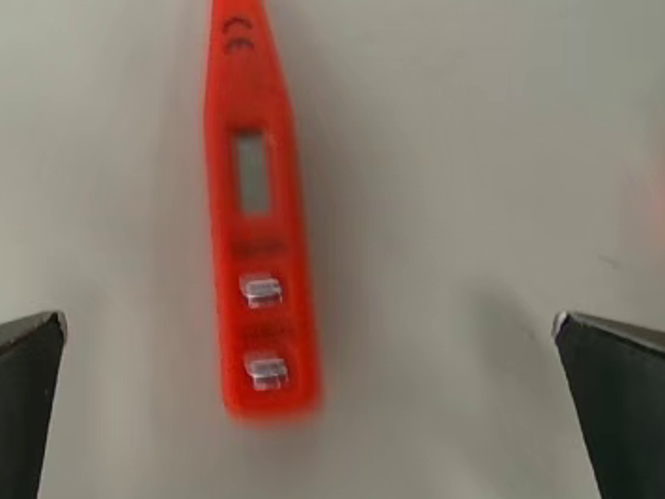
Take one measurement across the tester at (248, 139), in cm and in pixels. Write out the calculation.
Actual size ~ 1.7 cm
Endpoints: (205, 144), (293, 135)
Apparent size = sqrt((293 - 205)**2 + (144 - 135)**2) = 88 px
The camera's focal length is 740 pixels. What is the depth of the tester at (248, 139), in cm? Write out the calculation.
Depth = focal length * actual size / apparent size = 740 * 1.7 / 88 = 14.3 cm
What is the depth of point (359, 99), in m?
0.157
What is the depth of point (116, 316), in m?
0.149
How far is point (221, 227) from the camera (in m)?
0.141
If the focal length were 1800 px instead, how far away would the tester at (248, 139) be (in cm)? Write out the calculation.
Depth = focal length * actual size / apparent size = 1800 * 1.7 / 88 = 34.8 cm
